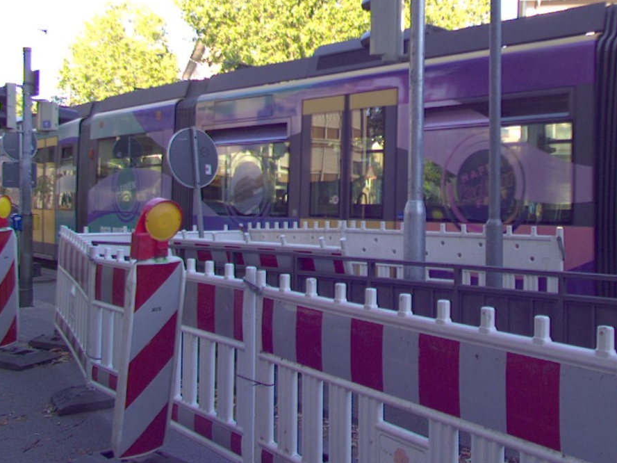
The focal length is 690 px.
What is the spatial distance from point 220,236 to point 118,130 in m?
4.60

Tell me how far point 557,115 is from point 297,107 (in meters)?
3.51

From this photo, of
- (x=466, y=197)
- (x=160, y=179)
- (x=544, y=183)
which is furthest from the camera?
(x=160, y=179)

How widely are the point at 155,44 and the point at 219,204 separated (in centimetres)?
5822

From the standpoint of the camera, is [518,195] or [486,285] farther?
[518,195]

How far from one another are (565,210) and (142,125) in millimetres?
7295

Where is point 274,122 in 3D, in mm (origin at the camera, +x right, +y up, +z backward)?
(-434, 1373, -8986)

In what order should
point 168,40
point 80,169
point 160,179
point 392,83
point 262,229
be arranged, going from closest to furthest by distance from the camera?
1. point 392,83
2. point 262,229
3. point 160,179
4. point 80,169
5. point 168,40

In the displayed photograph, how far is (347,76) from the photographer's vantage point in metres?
8.07

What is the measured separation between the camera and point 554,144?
6.26 metres

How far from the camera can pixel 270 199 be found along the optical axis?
356 inches

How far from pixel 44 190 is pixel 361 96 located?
8.92 meters

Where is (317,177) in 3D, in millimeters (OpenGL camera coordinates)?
(119, 642, -8483)

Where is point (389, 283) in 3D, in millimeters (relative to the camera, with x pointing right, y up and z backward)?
(768, -475, -6484)

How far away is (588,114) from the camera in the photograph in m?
6.02

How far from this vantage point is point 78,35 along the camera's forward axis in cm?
6736

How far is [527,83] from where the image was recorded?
637 centimetres

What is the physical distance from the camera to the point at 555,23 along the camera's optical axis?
254 inches

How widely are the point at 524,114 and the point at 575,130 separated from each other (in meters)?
1.18

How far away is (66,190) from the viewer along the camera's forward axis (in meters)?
13.7

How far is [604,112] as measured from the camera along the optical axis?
228 inches

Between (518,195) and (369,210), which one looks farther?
(369,210)

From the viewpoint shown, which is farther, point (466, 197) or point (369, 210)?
point (369, 210)
